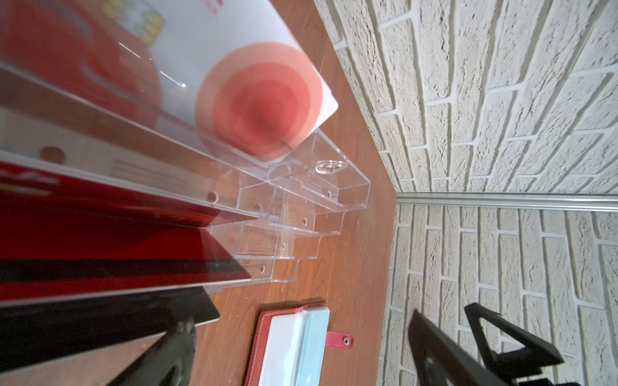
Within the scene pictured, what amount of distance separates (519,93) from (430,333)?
18.94 inches

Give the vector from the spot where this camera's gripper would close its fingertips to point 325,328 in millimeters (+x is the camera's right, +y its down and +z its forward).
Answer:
(33, 123, 223)

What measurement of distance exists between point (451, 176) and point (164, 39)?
763mm

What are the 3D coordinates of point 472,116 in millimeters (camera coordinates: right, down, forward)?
(336, -158, 429)

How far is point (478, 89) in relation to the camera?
1.222ft

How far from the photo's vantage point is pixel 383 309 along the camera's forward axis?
677 mm

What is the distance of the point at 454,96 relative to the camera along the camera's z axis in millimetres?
397

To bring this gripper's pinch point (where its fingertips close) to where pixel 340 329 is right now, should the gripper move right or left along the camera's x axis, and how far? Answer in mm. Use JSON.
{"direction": "right", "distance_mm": 70}

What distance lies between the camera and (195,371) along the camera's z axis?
169 millimetres

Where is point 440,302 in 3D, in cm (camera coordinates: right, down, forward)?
(42.4, 29.3, 66.6)

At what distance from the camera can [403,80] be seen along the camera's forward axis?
388 mm

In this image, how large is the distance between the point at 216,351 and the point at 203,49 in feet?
0.68

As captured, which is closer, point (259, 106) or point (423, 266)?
point (259, 106)

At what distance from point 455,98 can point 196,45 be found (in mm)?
480

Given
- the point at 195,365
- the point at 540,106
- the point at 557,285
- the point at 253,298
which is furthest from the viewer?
the point at 557,285

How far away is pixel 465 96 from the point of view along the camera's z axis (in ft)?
1.28

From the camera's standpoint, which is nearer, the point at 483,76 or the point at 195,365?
the point at 195,365

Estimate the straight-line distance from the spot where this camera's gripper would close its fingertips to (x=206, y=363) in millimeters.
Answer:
136

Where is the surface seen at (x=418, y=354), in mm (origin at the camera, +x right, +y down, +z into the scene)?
(45, 56, 85)

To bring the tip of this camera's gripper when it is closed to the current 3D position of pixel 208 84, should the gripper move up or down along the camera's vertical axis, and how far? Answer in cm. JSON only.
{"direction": "up", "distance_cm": 8.8}

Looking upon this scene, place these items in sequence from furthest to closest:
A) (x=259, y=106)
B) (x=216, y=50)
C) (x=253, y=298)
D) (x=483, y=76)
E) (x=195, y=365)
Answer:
(x=483, y=76) → (x=253, y=298) → (x=195, y=365) → (x=259, y=106) → (x=216, y=50)

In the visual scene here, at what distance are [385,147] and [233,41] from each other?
0.57m

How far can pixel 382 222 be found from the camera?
63.2 cm

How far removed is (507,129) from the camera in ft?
1.44

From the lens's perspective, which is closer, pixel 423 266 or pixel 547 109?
pixel 547 109

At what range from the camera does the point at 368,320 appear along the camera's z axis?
21.49 inches

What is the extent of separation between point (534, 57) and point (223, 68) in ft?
1.50
